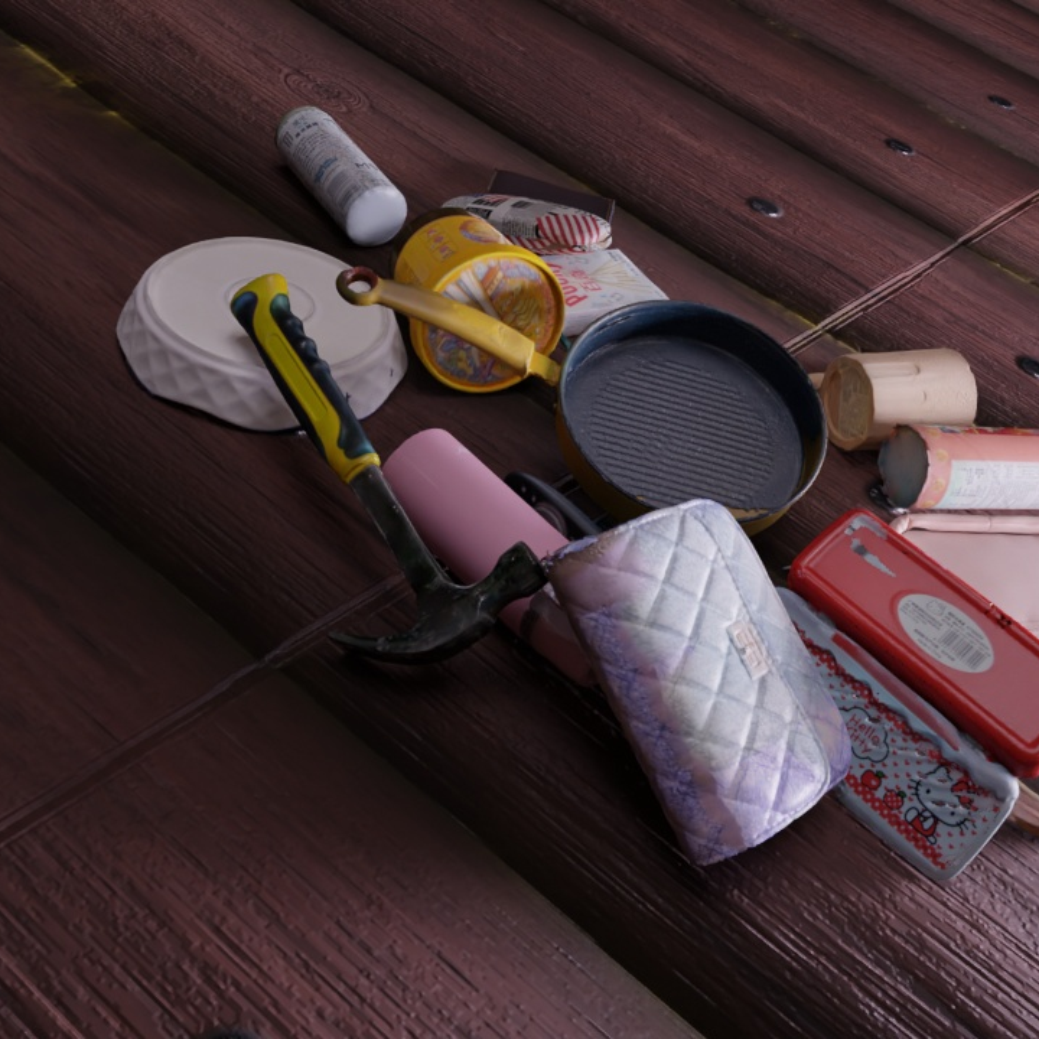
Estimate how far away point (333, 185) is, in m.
1.122
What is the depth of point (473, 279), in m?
0.967
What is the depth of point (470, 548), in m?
0.800
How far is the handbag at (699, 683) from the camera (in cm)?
75.8
